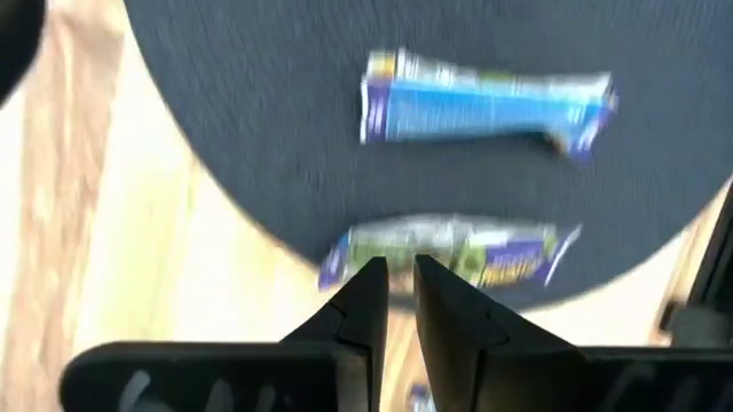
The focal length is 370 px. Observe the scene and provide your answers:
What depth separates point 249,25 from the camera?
0.574ft

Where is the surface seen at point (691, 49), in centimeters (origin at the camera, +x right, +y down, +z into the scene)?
(19.6, -9.7, 22.3)

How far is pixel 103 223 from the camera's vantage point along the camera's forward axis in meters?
0.182

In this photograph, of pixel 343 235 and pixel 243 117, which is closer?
pixel 243 117

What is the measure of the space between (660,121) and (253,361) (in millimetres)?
282

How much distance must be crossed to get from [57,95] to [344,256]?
0.152 m

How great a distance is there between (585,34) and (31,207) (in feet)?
0.993

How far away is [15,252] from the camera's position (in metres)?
0.177

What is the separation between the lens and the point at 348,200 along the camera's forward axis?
200 mm

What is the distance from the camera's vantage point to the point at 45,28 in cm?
16.3

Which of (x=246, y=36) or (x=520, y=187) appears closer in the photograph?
(x=246, y=36)

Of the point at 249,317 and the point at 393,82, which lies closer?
the point at 393,82

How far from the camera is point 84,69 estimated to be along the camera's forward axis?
0.553 feet

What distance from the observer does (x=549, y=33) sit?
0.204m

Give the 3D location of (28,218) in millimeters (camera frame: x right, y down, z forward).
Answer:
(-163, 4, 175)

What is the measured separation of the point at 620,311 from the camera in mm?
256

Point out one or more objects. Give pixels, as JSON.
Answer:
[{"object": "multicoloured bar", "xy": [447, 254]}]

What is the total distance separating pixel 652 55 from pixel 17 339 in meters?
0.381
